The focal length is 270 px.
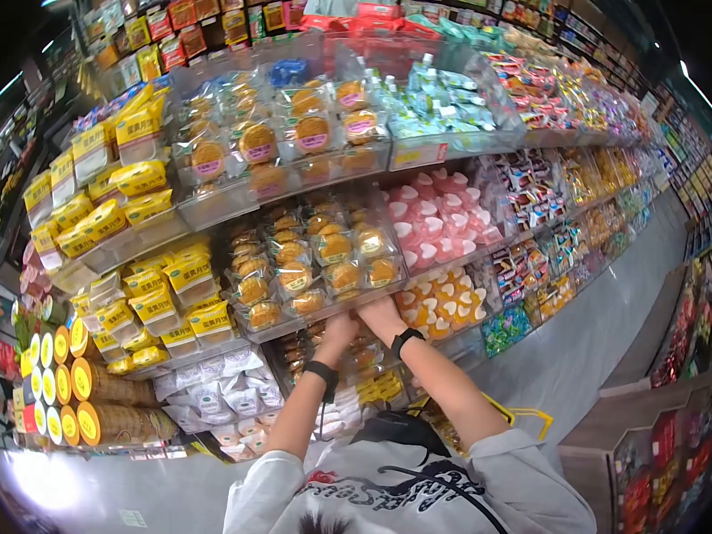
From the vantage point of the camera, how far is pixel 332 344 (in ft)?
1.620

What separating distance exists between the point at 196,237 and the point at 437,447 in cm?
59.5

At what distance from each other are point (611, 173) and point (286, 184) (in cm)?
133.3

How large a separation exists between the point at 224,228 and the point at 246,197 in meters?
0.123

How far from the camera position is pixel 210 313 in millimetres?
379

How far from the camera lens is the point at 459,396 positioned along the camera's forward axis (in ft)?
1.043

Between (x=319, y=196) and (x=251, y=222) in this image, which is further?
(x=319, y=196)

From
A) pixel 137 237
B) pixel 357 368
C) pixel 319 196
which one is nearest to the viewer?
pixel 137 237

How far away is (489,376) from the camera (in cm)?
138.1

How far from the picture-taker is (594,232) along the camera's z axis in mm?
846

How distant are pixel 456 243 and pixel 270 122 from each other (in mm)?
438

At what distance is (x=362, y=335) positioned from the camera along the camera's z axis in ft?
2.070

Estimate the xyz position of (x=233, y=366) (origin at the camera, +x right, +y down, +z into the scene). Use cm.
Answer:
(-24.2, 19.3, 47.4)

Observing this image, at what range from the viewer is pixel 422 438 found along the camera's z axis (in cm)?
42.2

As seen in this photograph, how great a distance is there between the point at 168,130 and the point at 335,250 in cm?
32.9

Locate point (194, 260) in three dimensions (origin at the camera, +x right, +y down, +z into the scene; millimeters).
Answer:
(-235, -11, 351)

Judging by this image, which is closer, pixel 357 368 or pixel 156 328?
pixel 156 328

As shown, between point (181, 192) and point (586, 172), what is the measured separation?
121.9 centimetres

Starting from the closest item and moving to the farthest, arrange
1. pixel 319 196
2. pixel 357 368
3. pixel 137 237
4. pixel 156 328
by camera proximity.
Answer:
pixel 137 237 < pixel 156 328 < pixel 319 196 < pixel 357 368

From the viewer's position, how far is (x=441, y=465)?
0.888 ft

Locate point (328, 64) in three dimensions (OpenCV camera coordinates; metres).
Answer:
(-0.055, -0.401, 0.432)

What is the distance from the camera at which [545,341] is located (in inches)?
56.37
